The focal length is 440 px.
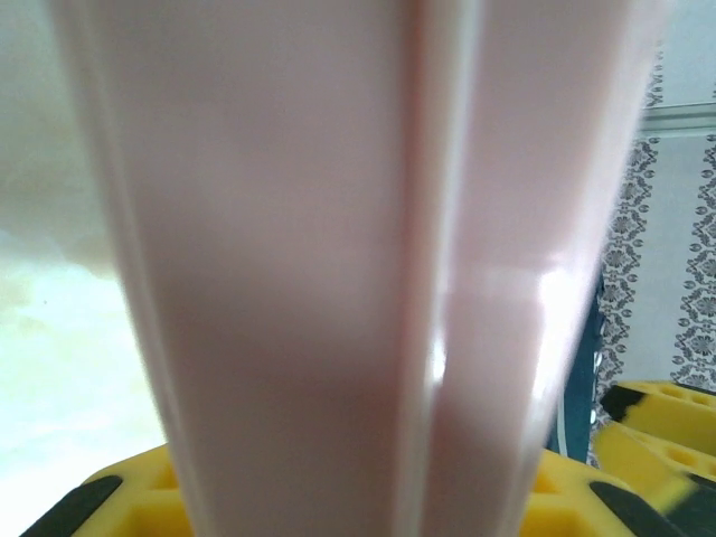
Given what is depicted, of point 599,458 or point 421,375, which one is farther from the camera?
point 599,458

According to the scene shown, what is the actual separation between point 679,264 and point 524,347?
798 mm

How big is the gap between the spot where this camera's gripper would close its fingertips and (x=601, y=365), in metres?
0.764

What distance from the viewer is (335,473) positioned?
62 mm

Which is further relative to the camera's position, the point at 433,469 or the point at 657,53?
the point at 657,53

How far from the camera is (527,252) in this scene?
60 mm

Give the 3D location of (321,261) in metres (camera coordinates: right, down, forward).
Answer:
(-0.004, -0.001, 0.057)

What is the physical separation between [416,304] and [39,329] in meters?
0.137

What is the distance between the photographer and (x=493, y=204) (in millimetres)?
58

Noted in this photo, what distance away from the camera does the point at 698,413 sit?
8.26 inches

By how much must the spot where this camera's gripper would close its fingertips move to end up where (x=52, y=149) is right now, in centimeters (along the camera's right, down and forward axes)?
(-9.5, -7.3, 4.4)

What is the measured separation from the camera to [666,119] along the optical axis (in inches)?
28.10

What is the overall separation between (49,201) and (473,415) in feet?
0.470

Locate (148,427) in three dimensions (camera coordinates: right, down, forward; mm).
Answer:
(-82, 63, 176)

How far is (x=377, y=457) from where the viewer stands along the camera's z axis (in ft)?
0.207

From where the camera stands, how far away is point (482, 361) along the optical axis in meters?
0.063

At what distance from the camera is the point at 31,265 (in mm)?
137

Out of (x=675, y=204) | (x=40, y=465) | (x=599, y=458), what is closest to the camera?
(x=40, y=465)

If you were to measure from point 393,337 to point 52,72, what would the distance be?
143mm

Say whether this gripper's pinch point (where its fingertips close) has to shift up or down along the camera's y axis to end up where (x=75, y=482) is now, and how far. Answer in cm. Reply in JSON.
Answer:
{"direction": "down", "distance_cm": 4.1}

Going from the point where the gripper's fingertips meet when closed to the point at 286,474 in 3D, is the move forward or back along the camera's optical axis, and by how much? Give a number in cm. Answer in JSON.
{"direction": "back", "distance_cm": 3.2}

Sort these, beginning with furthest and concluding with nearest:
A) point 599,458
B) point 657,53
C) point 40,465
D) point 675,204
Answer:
point 675,204 > point 657,53 > point 599,458 > point 40,465

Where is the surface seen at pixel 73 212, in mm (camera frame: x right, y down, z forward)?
(-92, -20, 145)

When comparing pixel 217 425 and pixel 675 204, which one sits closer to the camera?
pixel 217 425

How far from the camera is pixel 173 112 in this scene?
0.175 feet

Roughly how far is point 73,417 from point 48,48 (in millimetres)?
121

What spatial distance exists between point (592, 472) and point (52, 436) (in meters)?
0.163
